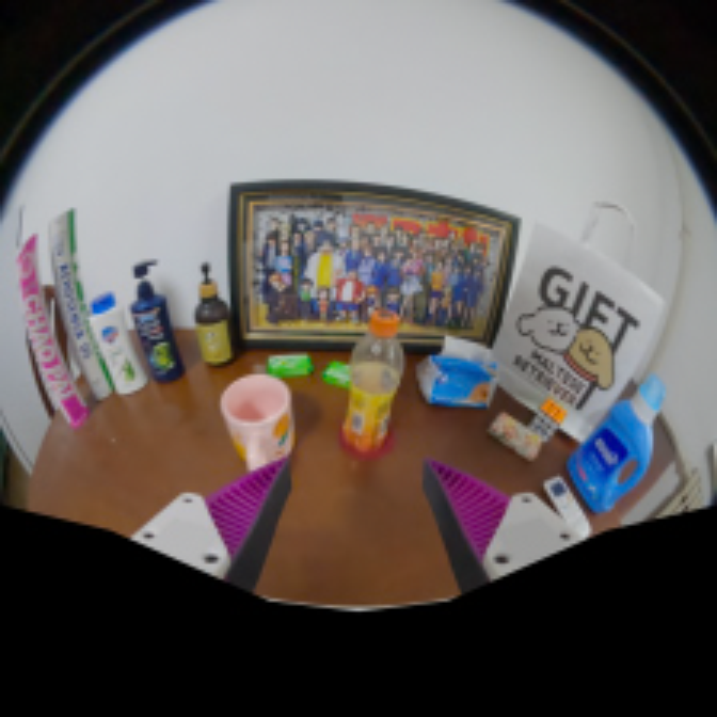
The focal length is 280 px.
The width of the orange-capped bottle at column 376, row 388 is 5.2 centimeters.
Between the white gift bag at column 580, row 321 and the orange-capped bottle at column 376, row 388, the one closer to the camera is the orange-capped bottle.
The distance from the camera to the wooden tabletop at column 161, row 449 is 34.4 centimeters.
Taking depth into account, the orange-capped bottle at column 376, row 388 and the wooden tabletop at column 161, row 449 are 35.6 centimeters apart.
